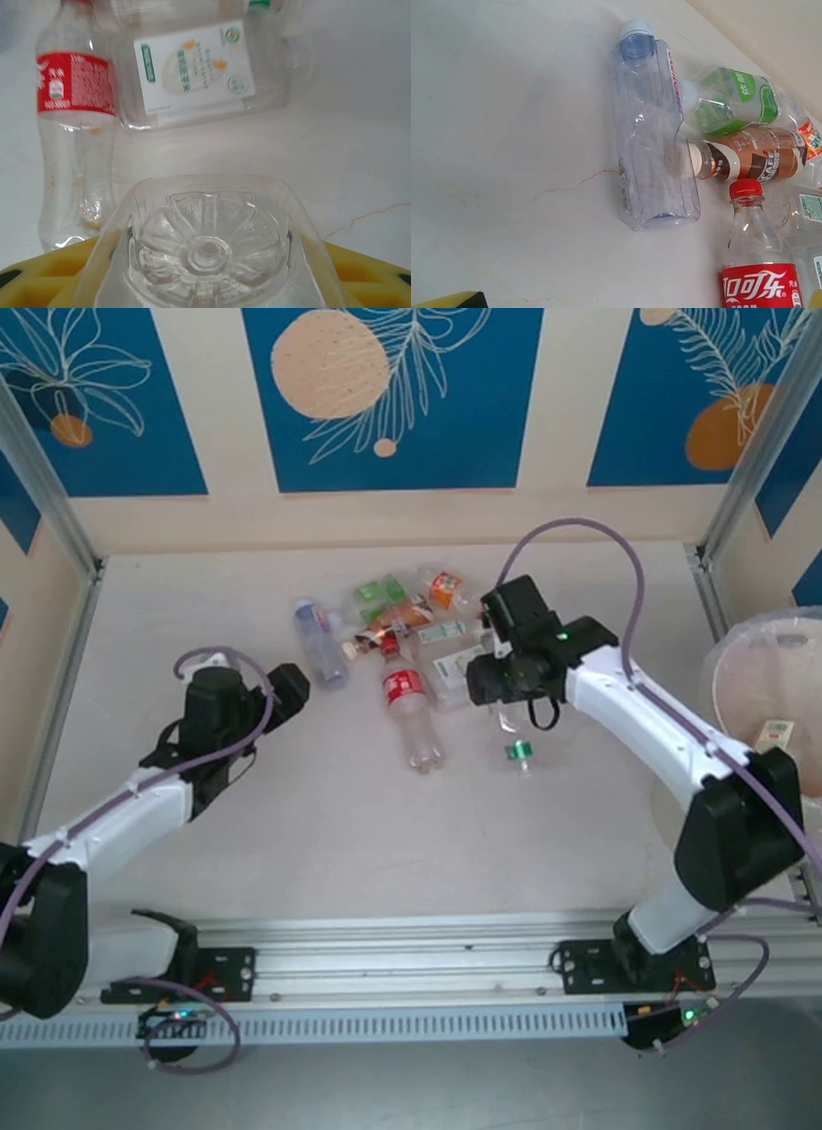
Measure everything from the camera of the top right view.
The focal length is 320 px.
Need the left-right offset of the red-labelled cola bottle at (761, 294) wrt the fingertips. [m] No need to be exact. right: 0.09 metres
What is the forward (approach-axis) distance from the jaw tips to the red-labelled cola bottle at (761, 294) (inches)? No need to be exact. 5 inches
